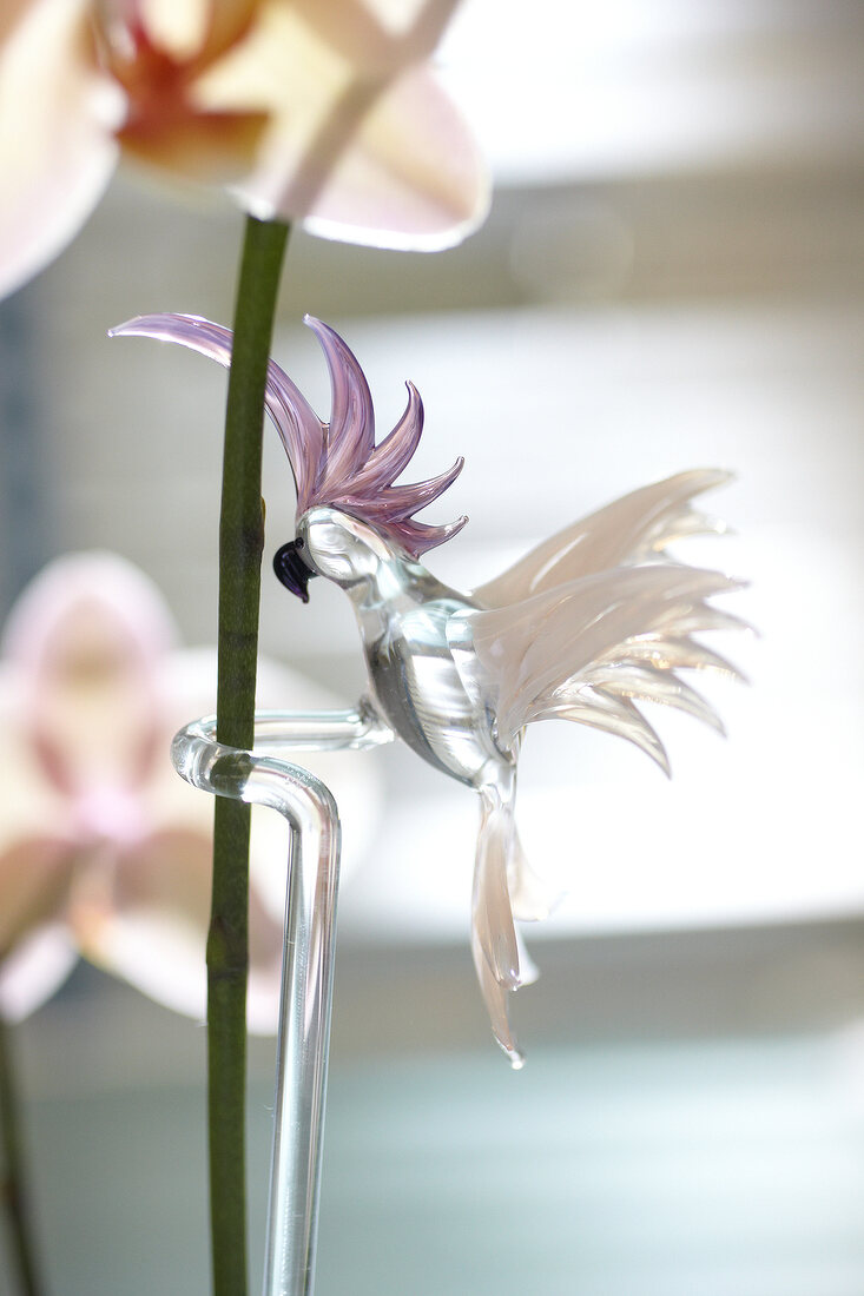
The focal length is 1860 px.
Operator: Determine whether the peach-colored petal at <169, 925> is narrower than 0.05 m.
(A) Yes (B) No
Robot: A
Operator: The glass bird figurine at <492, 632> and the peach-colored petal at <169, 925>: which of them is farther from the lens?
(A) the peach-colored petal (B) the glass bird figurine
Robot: A
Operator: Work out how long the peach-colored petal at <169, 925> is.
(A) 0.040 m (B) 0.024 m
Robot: A
